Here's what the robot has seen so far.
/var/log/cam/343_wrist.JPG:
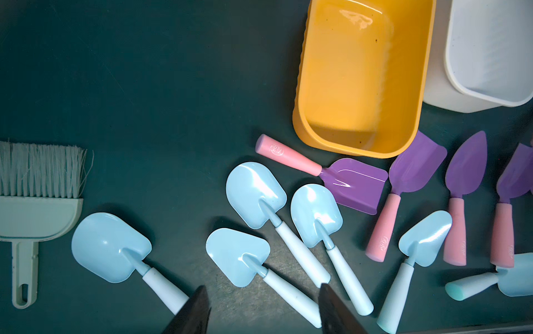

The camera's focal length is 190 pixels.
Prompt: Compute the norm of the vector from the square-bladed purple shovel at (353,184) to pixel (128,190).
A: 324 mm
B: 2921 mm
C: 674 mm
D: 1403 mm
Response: A

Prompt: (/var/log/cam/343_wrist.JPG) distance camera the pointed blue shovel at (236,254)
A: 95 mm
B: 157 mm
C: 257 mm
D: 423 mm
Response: C

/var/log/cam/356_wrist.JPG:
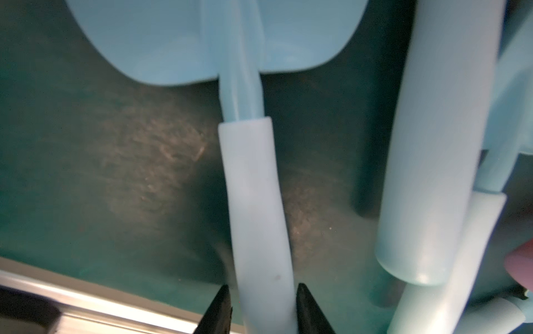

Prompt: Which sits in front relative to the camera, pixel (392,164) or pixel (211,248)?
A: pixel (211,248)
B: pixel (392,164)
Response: B

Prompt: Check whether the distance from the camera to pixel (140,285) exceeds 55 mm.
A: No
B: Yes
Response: B

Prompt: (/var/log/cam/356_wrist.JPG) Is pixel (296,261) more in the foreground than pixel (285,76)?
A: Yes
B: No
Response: B

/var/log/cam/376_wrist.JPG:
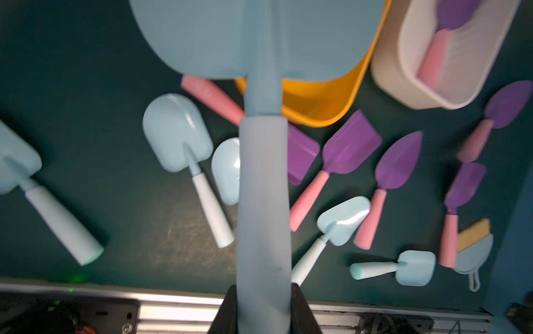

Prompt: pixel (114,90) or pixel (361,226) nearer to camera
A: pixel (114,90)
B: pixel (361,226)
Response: A

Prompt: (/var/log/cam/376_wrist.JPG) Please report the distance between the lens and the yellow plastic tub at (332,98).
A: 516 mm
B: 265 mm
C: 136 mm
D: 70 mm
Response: B

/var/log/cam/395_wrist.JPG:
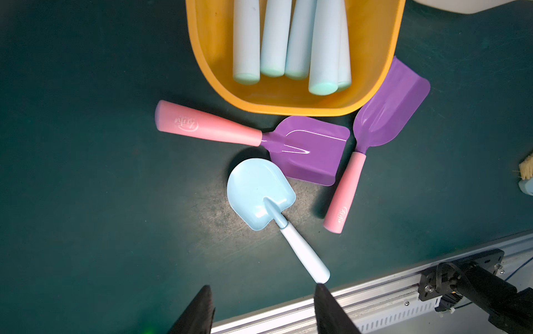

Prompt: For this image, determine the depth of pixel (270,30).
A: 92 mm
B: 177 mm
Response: B

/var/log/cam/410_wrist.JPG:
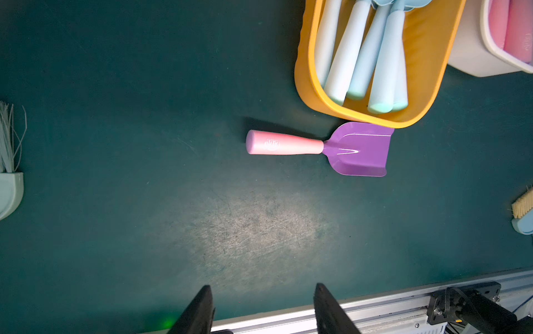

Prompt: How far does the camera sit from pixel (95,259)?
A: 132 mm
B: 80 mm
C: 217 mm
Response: C

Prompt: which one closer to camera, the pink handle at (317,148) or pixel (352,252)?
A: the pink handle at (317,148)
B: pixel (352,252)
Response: A

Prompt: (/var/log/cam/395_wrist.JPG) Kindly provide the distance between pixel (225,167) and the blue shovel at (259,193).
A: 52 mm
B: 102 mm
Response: A

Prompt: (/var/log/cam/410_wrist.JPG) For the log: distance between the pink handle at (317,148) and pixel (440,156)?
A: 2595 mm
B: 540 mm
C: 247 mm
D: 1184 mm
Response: C

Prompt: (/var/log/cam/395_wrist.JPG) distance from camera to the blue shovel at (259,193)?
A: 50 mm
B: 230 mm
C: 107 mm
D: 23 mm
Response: B

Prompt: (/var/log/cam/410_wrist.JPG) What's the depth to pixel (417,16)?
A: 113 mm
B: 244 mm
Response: B

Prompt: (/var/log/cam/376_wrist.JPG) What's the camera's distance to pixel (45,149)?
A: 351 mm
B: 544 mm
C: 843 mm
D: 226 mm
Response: D

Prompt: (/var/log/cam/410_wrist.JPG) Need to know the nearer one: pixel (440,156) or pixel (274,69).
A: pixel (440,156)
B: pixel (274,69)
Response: B

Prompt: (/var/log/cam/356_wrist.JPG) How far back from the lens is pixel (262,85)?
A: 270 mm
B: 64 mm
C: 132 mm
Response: B

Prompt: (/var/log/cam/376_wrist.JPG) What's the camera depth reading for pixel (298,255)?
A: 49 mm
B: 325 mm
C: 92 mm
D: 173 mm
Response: B

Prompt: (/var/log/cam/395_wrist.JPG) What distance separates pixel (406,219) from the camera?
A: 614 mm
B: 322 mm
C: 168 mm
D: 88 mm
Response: B

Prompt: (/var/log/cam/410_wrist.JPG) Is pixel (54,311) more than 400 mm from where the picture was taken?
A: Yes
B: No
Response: B

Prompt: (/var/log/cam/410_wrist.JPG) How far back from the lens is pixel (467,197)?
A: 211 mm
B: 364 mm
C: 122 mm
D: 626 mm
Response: B

